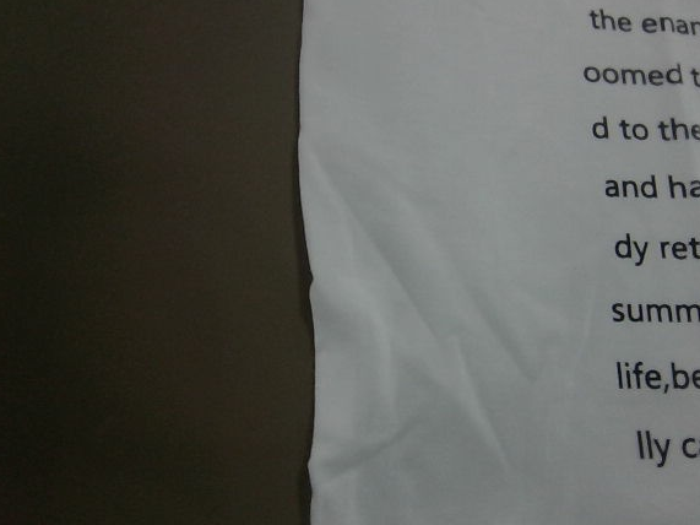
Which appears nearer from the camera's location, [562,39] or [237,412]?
[237,412]

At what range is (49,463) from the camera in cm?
17.2

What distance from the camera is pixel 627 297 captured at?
0.644 feet

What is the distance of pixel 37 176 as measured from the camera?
188 millimetres

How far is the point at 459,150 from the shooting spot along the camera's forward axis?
0.201 m

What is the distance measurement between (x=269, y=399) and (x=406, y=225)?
0.073 metres

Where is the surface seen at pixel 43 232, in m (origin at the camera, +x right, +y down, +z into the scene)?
(-0.098, -0.010, 0.184)

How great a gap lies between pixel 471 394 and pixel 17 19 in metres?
0.199

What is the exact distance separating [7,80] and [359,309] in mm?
141

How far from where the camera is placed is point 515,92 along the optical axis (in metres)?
0.208

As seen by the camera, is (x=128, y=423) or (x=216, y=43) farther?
(x=216, y=43)

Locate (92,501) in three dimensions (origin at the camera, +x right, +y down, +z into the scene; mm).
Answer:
(-77, 71, 171)

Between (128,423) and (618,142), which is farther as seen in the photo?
(618,142)

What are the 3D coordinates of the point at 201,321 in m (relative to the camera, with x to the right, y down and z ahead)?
(-0.047, 0.019, 0.183)

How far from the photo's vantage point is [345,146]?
7.79 inches

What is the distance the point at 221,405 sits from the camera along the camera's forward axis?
179 millimetres

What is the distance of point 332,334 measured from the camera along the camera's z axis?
0.608 feet

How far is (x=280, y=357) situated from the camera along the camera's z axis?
184 millimetres

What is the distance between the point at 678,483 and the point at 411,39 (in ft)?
0.584

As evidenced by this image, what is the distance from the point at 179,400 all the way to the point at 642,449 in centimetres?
15.2

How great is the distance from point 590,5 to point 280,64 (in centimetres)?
12.2
